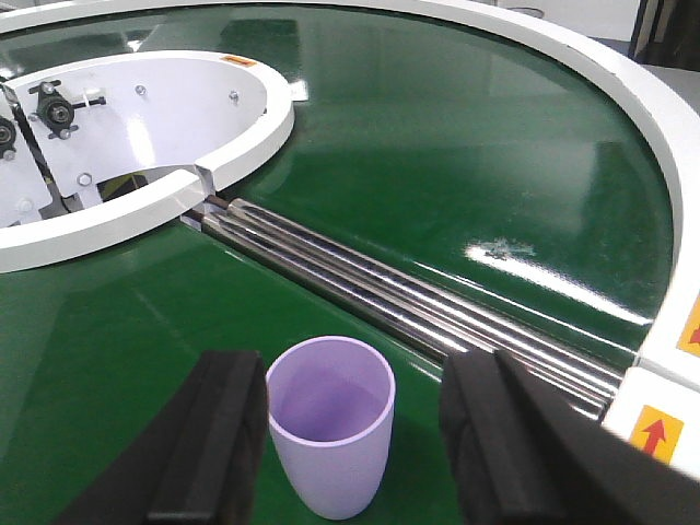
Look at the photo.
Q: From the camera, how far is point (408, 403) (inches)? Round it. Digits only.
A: 17
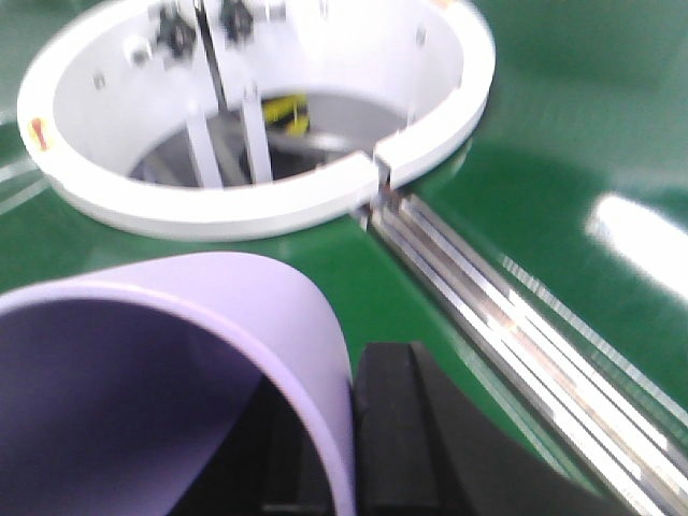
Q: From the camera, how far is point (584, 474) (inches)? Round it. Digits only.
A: 16
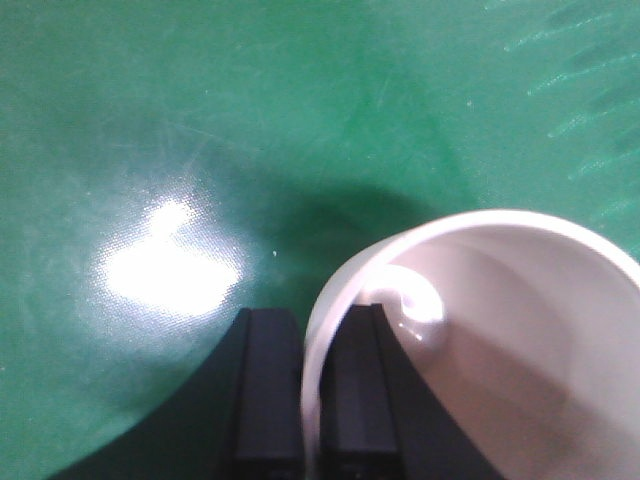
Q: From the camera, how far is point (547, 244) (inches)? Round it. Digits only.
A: 4
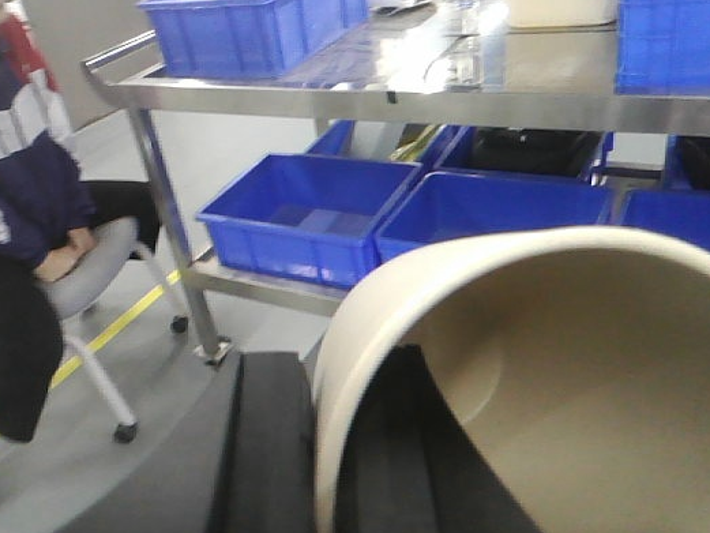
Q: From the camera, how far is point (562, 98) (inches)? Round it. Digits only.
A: 40
